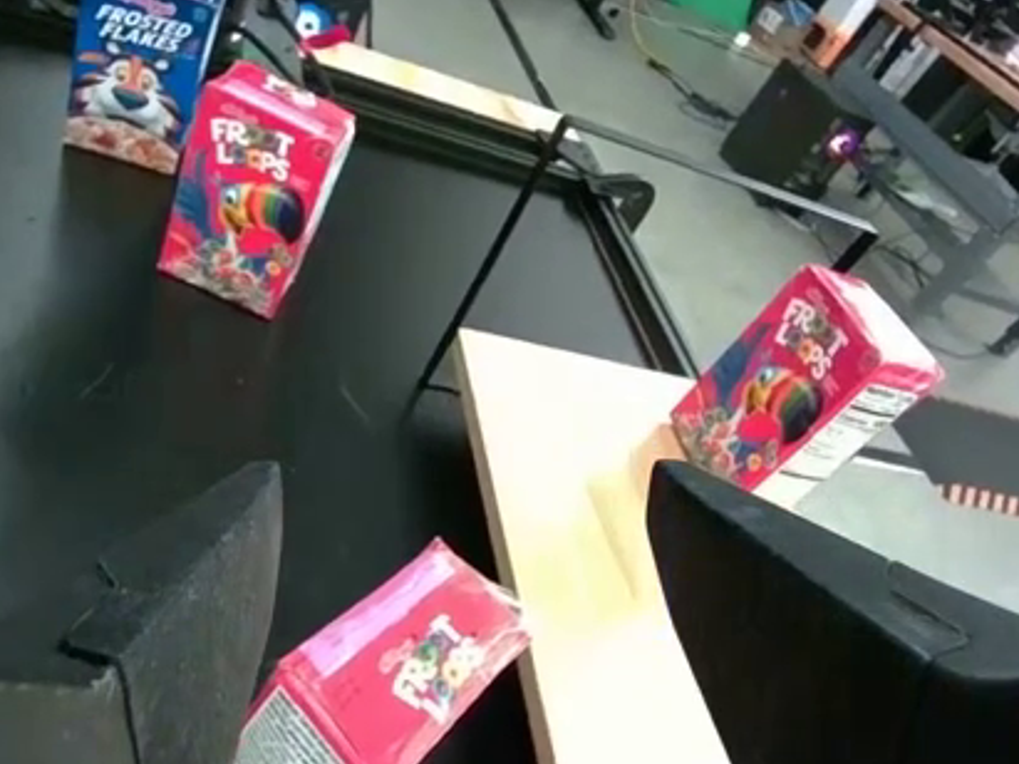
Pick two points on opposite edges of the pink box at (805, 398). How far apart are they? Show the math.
Physical size ~ 8.0 cm
Edge pixels: (742, 335), (856, 449)
Size in pixels = sqrt((856 - 742)**2 + (449 - 335)**2) = 161 px
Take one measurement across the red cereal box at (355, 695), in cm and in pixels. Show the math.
Physical size ~ 4.1 cm
Edge pixels: (301, 646), (422, 756)
Size in pixels = sqrt((422 - 301)**2 + (756 - 646)**2) = 164 px
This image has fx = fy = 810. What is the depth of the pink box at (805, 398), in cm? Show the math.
Distance = focal length * physical size / size in pixels = 810 * 8.0 / 161 = 40.2 cm
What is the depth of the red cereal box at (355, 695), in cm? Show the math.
Distance = focal length * physical size / size in pixels = 810 * 4.1 / 164 = 20.2 cm
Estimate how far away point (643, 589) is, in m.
0.376
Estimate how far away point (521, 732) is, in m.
0.350
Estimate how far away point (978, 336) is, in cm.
325.5
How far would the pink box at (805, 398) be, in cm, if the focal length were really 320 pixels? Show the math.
Distance = focal length * physical size / size in pixels = 320 * 8.0 / 161 = 15.9 cm
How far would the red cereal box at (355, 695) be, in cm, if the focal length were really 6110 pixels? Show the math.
Distance = focal length * physical size / size in pixels = 6110 * 4.1 / 164 = 152.7 cm
